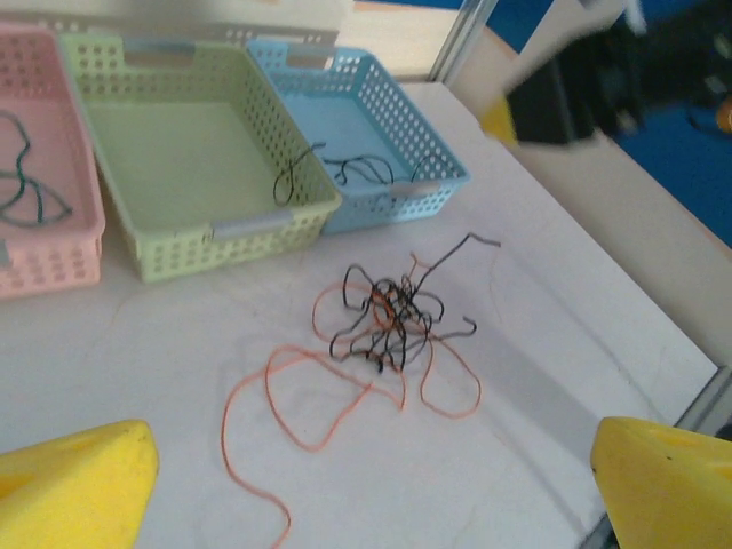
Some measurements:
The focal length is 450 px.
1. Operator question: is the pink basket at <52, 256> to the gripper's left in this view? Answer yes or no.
yes
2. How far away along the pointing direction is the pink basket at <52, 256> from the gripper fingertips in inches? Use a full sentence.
Moving straight along its axis, the tool tip reaches the level of the pink basket at <52, 256> after 9.9 inches.
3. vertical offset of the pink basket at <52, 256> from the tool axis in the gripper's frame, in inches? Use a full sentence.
The up/down offset of the pink basket at <52, 256> from the tool axis, in the end effector's frame, is 2.7 inches down.
